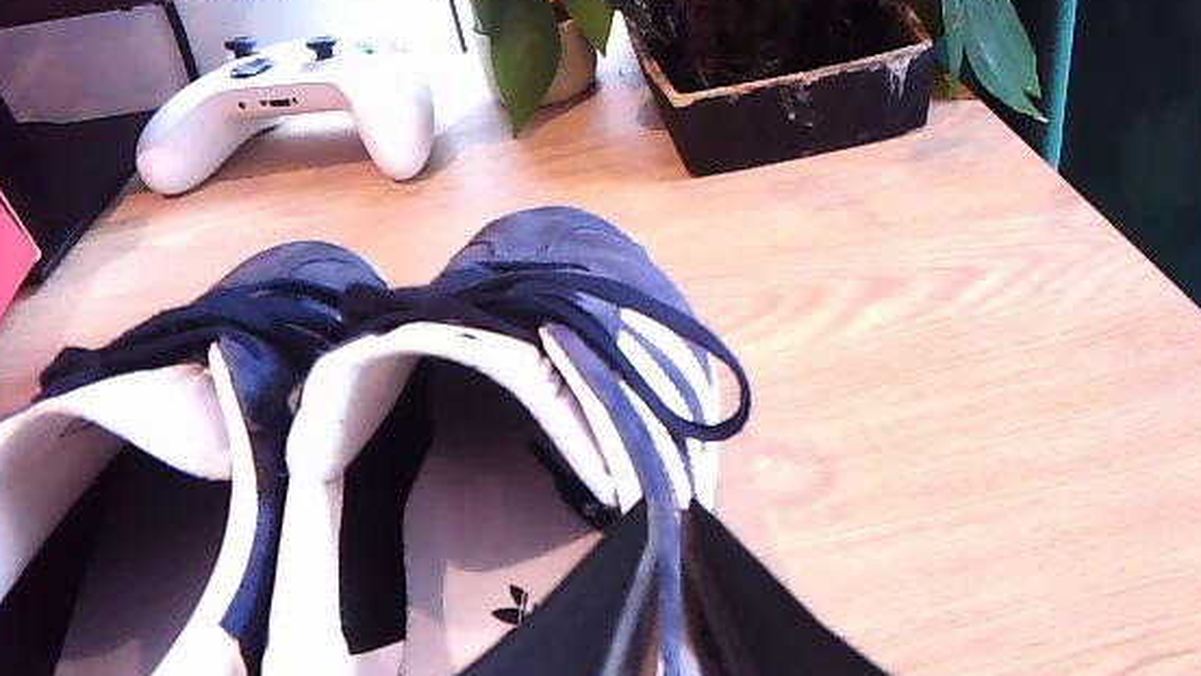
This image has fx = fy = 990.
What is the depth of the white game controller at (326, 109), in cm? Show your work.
Physical span ≈ 14.9 cm
Edge pixels: (148, 120), (432, 104)
Span in pixels = √((432 - 148)² + (120 - 104)²) = 284 px
Depth = focal length × physical span / span in pixels = 990 × 14.9 / 284 = 51.9 cm
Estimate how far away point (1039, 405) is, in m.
0.308
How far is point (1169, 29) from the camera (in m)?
0.576
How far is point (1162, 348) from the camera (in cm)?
31.9
